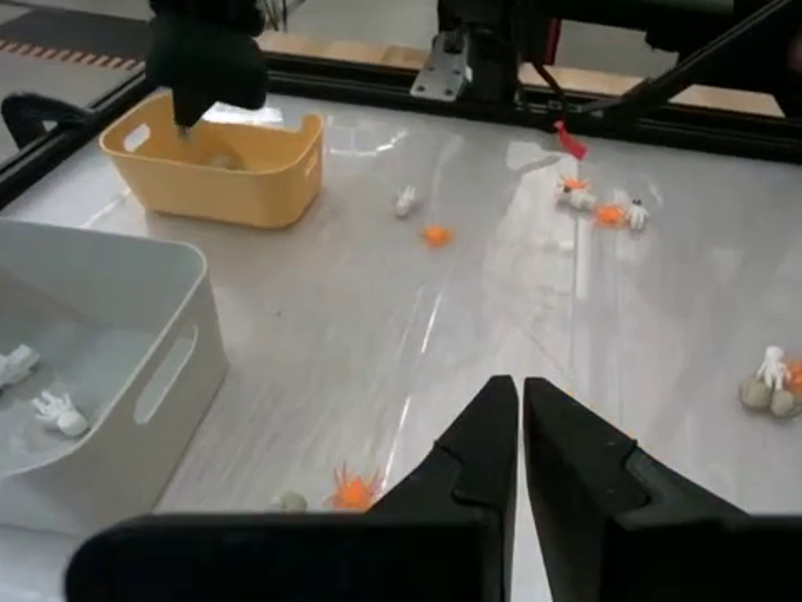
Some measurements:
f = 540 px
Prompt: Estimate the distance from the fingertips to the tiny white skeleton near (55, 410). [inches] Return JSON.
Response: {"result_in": 11.9}

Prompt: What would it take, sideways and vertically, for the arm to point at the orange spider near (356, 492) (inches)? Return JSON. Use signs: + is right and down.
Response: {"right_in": -2.8, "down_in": 5.3}

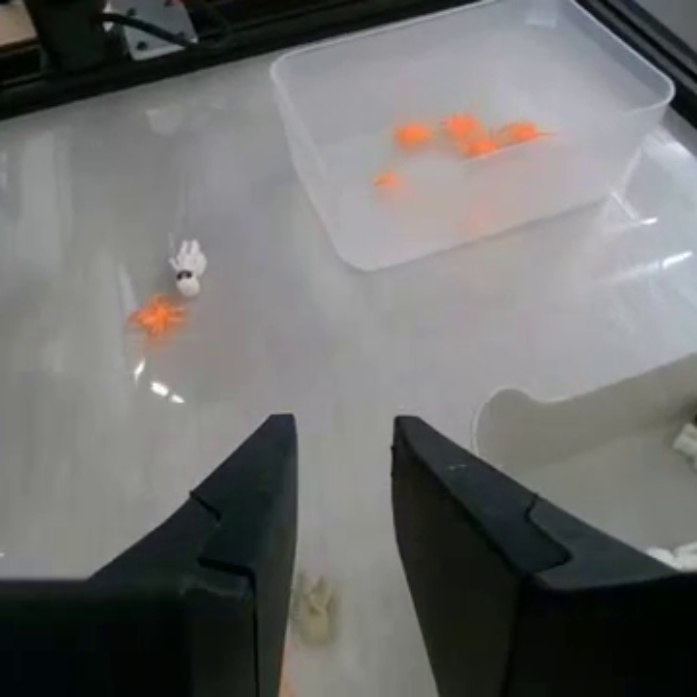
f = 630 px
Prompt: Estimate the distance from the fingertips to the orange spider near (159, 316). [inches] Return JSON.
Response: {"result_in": 9.8}

